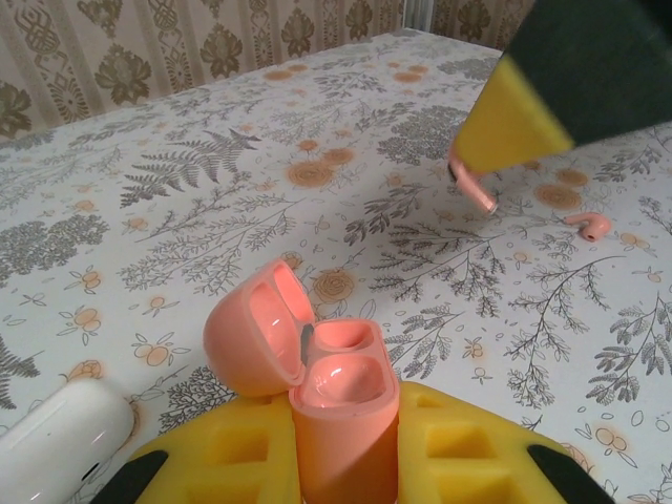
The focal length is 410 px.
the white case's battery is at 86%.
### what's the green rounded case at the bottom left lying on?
it's white, not green, and it's on the patterned tabletop.

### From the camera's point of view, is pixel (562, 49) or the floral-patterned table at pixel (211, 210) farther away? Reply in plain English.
The more distant is the floral-patterned table at pixel (211, 210).

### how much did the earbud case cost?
i can't tell the price of the earbud case from the photo.

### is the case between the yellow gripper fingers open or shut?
it's open, with its lid flipped back.

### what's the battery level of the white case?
the white case's battery is at 86%.

